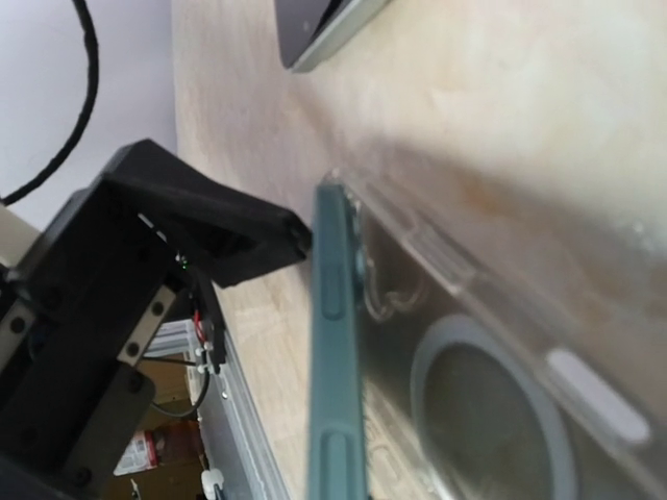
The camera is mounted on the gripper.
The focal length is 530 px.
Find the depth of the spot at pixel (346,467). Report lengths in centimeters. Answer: Its depth is about 6.4 centimeters.
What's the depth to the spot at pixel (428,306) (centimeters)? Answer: Looks like 11.7 centimeters.
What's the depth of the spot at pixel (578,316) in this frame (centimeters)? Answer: I'd say 8.0 centimeters.
